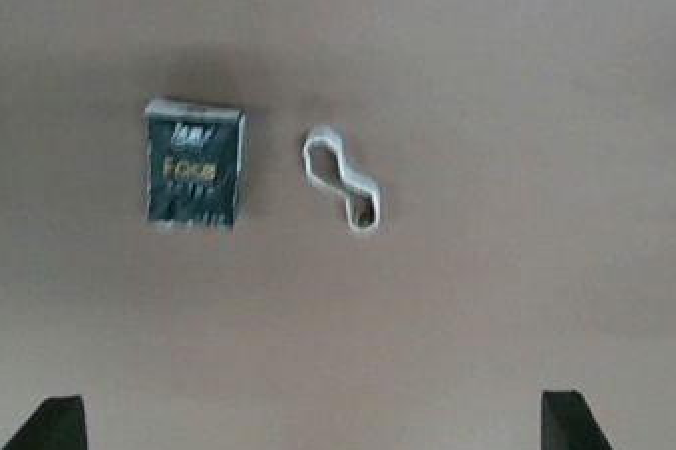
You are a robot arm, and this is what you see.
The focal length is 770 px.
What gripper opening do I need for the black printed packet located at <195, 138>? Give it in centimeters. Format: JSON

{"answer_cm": 5.3}

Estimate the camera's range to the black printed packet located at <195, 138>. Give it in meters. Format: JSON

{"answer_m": 0.434}

